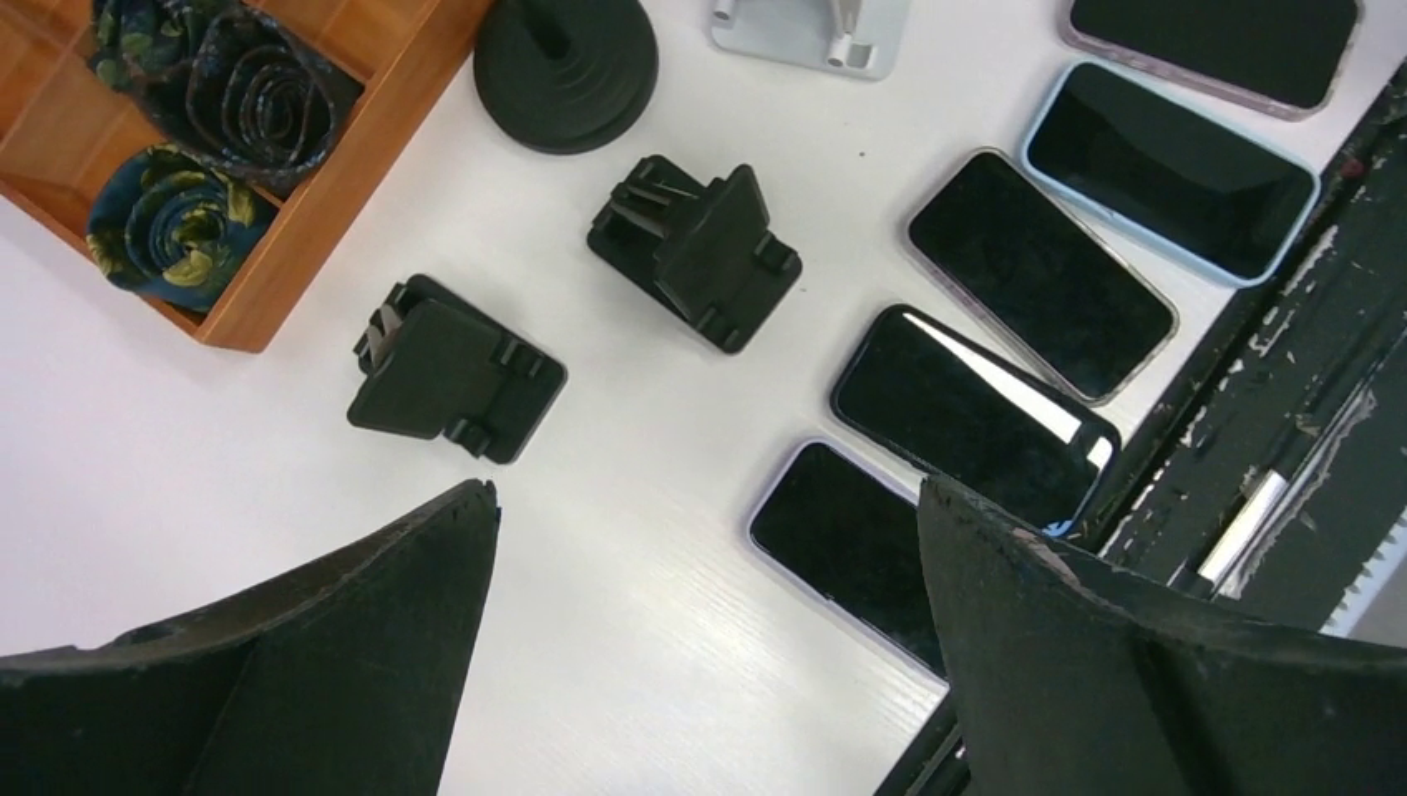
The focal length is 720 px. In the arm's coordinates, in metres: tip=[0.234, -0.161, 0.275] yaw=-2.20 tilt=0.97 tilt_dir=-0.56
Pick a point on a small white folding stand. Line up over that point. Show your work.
Small white folding stand: pixel (837, 37)
Where the gripper would land: (762, 469)
Gap right in the image: about 0.047 m
Gap up in the image: about 0.246 m
Image right, in the arm's axes = (cos(yaw), sin(yaw)) = (cos(-2.20), sin(-2.20)) = (-0.589, -0.808)
Image up, in the arm's axes = (-sin(yaw), cos(yaw)) = (0.808, -0.589)
Move = gap right * image right + gap up * image up = 0.047 * (-0.589, -0.808) + 0.246 * (0.808, -0.589) = (0.171, -0.183) m
Target = tip + move = (0.234, -0.161) + (0.171, -0.183) = (0.405, -0.344) m
Distance to move = sqrt(0.171^2 + (-0.183)^2) = 0.250 m
Lined up already (within 0.02 m)? 0.250 >= 0.02, so no
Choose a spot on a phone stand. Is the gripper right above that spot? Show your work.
Phone stand: pixel (681, 236)
Where the gripper would land: (762, 469)
Gap right in the image: about -0.030 m
Gap up in the image: about 0.106 m
Image right, in the arm's axes = (cos(yaw), sin(yaw)) = (cos(-2.20), sin(-2.20)) = (-0.589, -0.808)
Image up, in the arm's axes = (-sin(yaw), cos(yaw)) = (0.808, -0.589)
Move = gap right * image right + gap up * image up = -0.030 * (-0.589, -0.808) + 0.106 * (0.808, -0.589) = (0.103, -0.038) m
Target = tip + move = (0.234, -0.161) + (0.103, -0.038) = (0.337, -0.199) m
Distance to move = sqrt(0.103^2 + (-0.038)^2) = 0.110 m
Lined up (within 0.02 m)? 0.110 >= 0.02, so no
